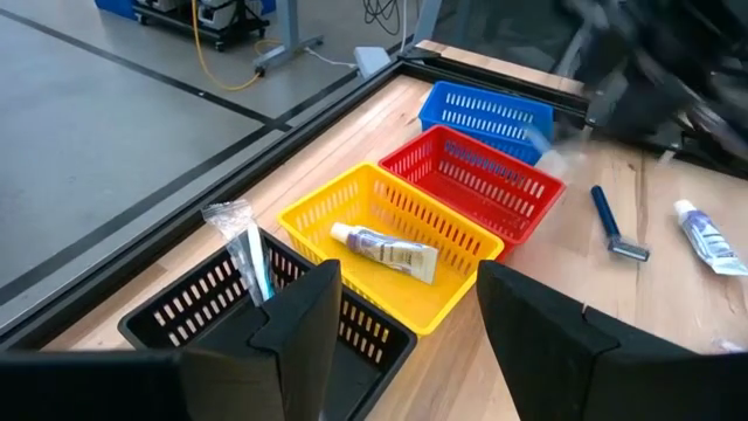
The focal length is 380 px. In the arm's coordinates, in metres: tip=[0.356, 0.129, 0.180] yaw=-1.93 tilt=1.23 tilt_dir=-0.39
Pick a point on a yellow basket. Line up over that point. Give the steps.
Yellow basket: at (352, 204)
Going straight down, the gripper lands: below the image
Gap right in the image ≈ -0.021 m
Gap up in the image ≈ 0.216 m
Image right, in the arm's axes = (cos(yaw), sin(yaw)) = (cos(-1.93), sin(-1.93)) = (-0.352, -0.936)
Image up, in the arm's axes = (-sin(yaw), cos(yaw)) = (0.936, -0.352)
Move = gap right × image right + gap up × image up = -0.021 × (-0.352, -0.936) + 0.216 × (0.936, -0.352) = (0.210, -0.056) m
New position = tip + move = (0.356, 0.129) + (0.210, -0.056) = (0.566, 0.073) m
Length of the move = √(0.210² + (-0.056)²) = 0.217 m
Lined up before moving (within 0.02 m)? 0.217 ≥ 0.02, so no
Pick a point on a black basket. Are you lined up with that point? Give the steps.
Black basket: at (200, 309)
Going straight down, the gripper lands: below the image
Gap right in the image ≈ -0.127 m
Gap up in the image ≈ 0.096 m
Image right, in the arm's axes = (cos(yaw), sin(yaw)) = (cos(-1.93), sin(-1.93)) = (-0.352, -0.936)
Image up, in the arm's axes = (-sin(yaw), cos(yaw)) = (0.936, -0.352)
Move = gap right × image right + gap up × image up = -0.127 × (-0.352, -0.936) + 0.096 × (0.936, -0.352) = (0.135, 0.085) m
New position = tip + move = (0.356, 0.129) + (0.135, 0.085) = (0.491, 0.214) m
Length of the move = √(0.135² + 0.085²) = 0.160 m
Lined up (within 0.02 m)? 0.160 ≥ 0.02, so no
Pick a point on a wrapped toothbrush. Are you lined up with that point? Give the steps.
Wrapped toothbrush: at (248, 250)
Going straight down, the gripper lands: below the image
Gap right in the image ≈ -0.094 m
Gap up in the image ≈ 0.123 m
Image right, in the arm's axes = (cos(yaw), sin(yaw)) = (cos(-1.93), sin(-1.93)) = (-0.352, -0.936)
Image up, in the arm's axes = (-sin(yaw), cos(yaw)) = (0.936, -0.352)
Move = gap right × image right + gap up × image up = -0.094 × (-0.352, -0.936) + 0.123 × (0.936, -0.352) = (0.148, 0.045) m
New position = tip + move = (0.356, 0.129) + (0.148, 0.045) = (0.504, 0.174) m
Length of the move = √(0.148² + 0.045²) = 0.155 m
Lined up (within 0.02 m)? 0.155 ≥ 0.02, so no
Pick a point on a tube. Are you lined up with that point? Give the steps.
Tube: at (707, 235)
Going straight down, the gripper lands: below the image
Gap right in the image ≈ 0.342 m
Gap up in the image ≈ 0.210 m
Image right, in the arm's axes = (cos(yaw), sin(yaw)) = (cos(-1.93), sin(-1.93)) = (-0.352, -0.936)
Image up, in the arm's axes = (-sin(yaw), cos(yaw)) = (0.936, -0.352)
Move = gap right × image right + gap up × image up = 0.342 × (-0.352, -0.936) + 0.210 × (0.936, -0.352) = (0.076, -0.394) m
New position = tip + move = (0.356, 0.129) + (0.076, -0.394) = (0.432, -0.265) m
Length of the move = √(0.076² + (-0.394)²) = 0.401 m
Lined up (within 0.02 m)? 0.401 ≥ 0.02, so no
